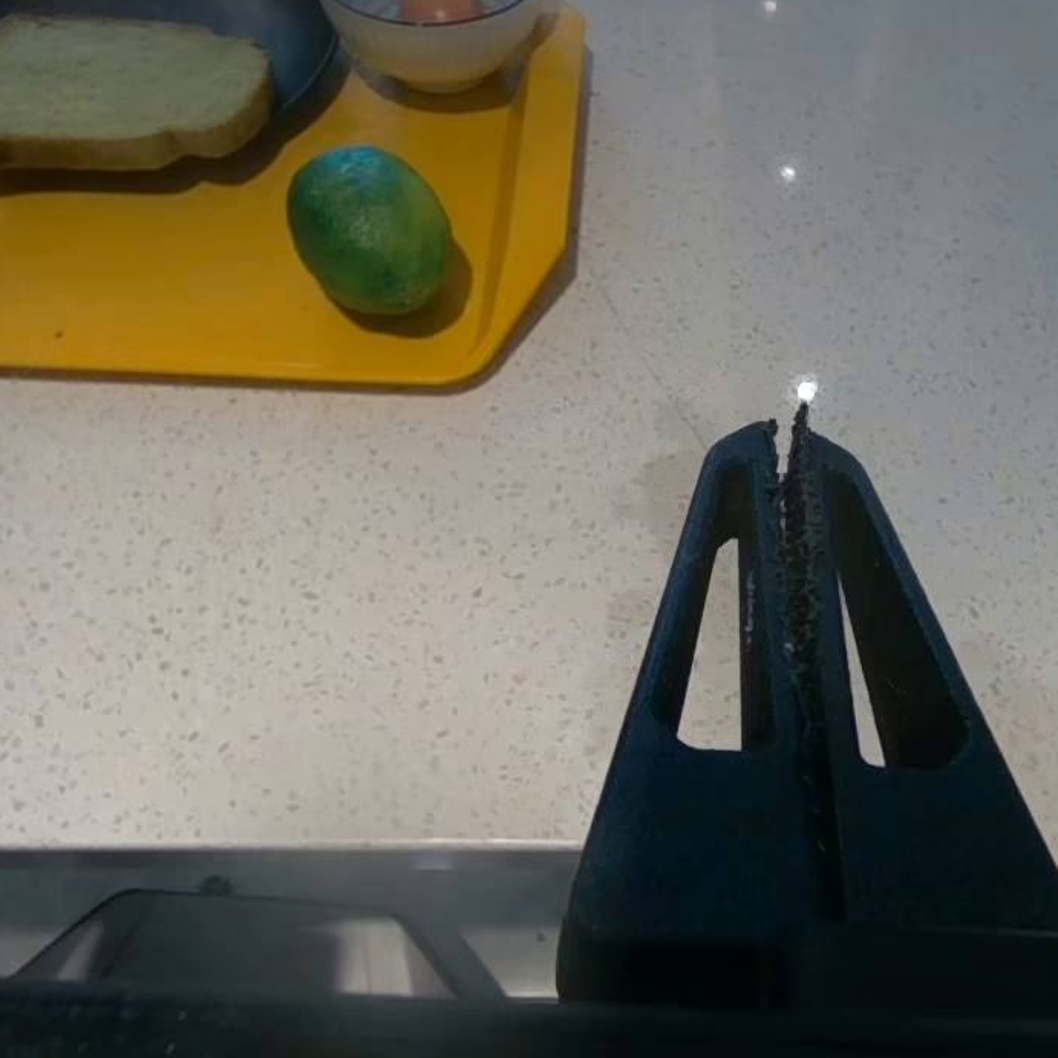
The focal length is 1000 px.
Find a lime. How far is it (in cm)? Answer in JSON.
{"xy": [368, 218], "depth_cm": 39.2}
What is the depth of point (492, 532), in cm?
38.2
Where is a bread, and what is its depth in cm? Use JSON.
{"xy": [89, 91], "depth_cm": 45.3}
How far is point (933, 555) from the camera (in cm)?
38.4
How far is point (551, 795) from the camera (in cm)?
33.4
